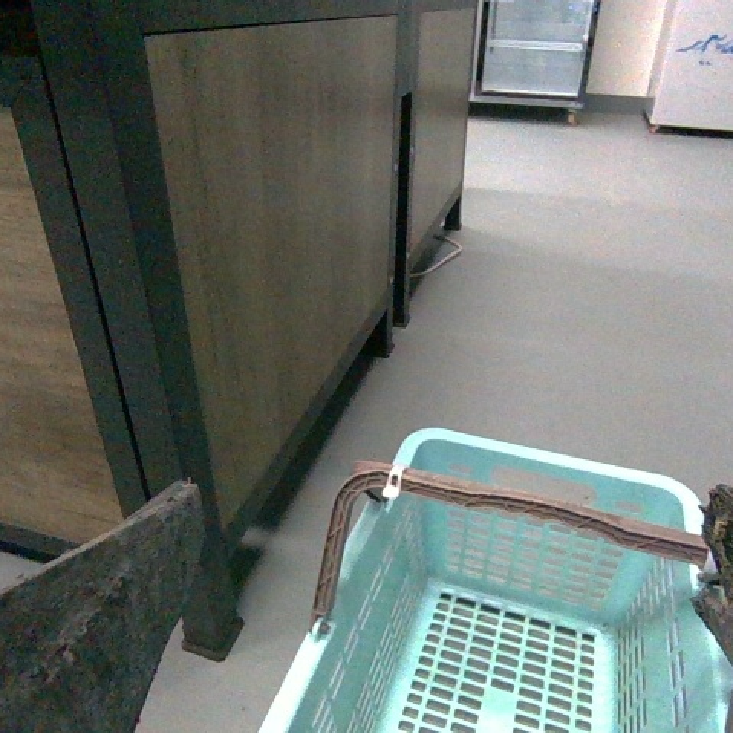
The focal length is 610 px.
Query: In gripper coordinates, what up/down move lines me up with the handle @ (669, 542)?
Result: Down 20.3 centimeters
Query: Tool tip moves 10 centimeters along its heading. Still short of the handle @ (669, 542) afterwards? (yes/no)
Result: Yes
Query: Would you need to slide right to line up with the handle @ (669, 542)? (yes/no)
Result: Yes
